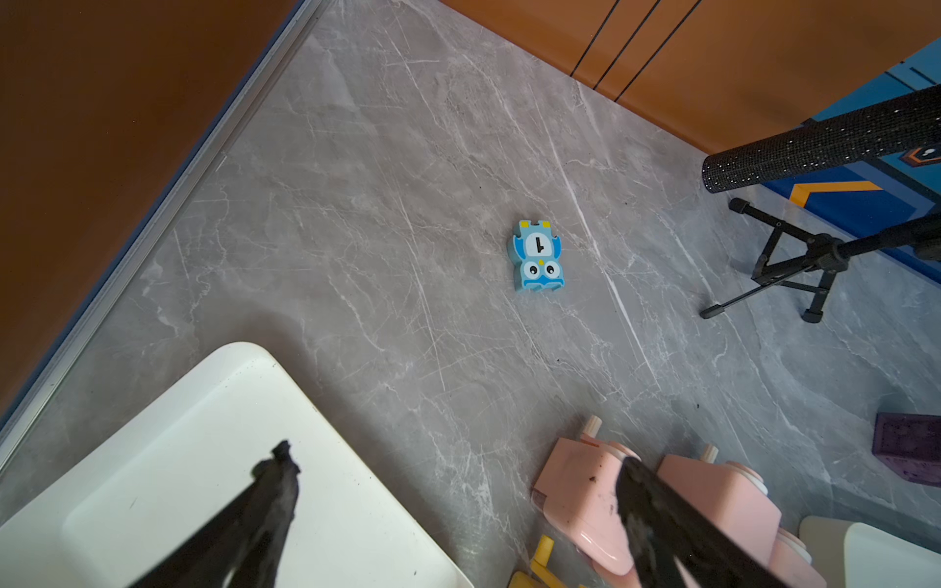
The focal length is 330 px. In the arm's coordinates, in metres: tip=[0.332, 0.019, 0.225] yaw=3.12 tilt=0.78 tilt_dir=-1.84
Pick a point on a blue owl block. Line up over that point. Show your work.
Blue owl block: pixel (534, 250)
Spot straight below the gripper: (405, 419)
Error right in the picture ≈ 0.125 m
Error up in the picture ≈ 0.154 m
Picture right, in the arm's axes = (cos(yaw), sin(yaw)) = (cos(3.12), sin(3.12)) = (-1.000, 0.022)
Picture up, in the arm's axes = (-sin(yaw), cos(yaw)) = (-0.022, -1.000)
Move = error right · picture right + error up · picture up = 0.125 · (-1.000, 0.022) + 0.154 · (-0.022, -1.000) = (-0.128, -0.151) m
Target = tip + move = (0.332, 0.019) + (-0.128, -0.151) = (0.204, -0.132) m
Distance to move = √((-0.128)² + (-0.151)²) = 0.198 m
Lined up to begin with (within 0.02 m)? 0.198 ≥ 0.02, so no
